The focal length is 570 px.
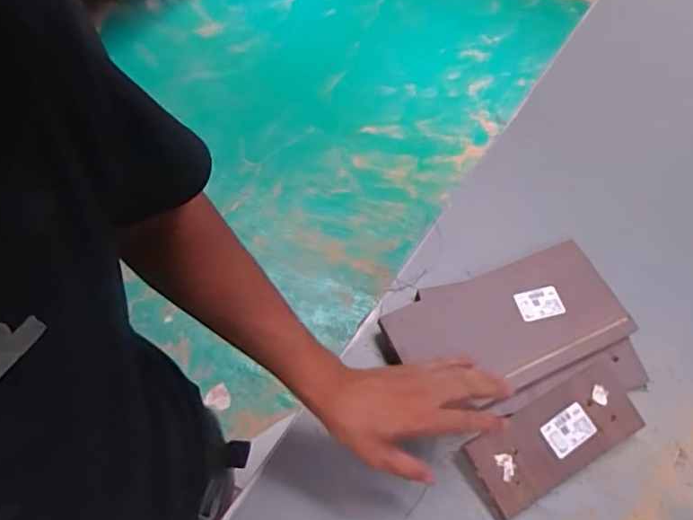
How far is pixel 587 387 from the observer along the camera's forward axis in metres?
0.674

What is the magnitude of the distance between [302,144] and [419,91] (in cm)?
53.4

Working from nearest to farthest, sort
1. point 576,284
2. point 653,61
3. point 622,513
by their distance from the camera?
point 622,513 → point 576,284 → point 653,61

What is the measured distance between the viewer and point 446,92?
2228 mm

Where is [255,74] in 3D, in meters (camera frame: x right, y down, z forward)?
(-0.343, -0.707, 2.184)

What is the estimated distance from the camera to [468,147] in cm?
206.1

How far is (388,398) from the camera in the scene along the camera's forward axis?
55.8cm

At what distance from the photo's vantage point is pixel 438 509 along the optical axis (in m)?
0.626

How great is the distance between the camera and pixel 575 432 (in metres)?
0.648

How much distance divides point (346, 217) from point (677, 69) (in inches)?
42.37

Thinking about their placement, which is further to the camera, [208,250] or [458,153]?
[458,153]

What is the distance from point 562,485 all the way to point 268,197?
142.7cm

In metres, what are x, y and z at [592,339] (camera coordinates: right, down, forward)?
(0.318, 0.101, 0.709)

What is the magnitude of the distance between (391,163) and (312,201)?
0.319 metres

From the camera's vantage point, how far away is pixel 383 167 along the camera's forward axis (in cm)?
200.4

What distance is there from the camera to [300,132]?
2098mm

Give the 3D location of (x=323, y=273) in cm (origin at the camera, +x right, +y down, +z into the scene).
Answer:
(-7.0, 4.1, 178.1)

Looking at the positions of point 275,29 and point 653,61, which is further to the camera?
point 275,29

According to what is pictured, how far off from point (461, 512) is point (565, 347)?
9.46 inches

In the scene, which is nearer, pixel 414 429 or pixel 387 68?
pixel 414 429

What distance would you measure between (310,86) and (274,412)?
4.093ft

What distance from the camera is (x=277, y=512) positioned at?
0.622 meters

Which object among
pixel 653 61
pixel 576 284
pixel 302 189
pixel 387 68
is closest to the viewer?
pixel 576 284
